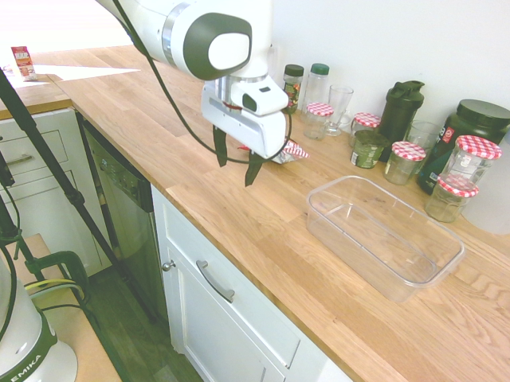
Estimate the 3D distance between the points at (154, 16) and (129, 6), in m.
0.034
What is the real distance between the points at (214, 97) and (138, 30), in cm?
17.5
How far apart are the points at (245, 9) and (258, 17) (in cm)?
2.5
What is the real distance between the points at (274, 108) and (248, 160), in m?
0.125
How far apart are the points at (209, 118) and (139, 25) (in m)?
0.215
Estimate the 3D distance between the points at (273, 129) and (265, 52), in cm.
11.9
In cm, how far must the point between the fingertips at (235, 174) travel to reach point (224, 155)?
4.8
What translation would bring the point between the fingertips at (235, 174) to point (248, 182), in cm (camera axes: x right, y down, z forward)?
2.8, 1.8, -4.1
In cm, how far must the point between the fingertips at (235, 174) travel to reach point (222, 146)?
6.5
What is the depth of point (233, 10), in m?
0.408
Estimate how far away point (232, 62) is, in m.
0.424
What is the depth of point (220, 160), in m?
0.659
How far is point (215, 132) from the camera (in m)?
0.631
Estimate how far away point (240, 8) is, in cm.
41.5
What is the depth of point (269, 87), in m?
0.508
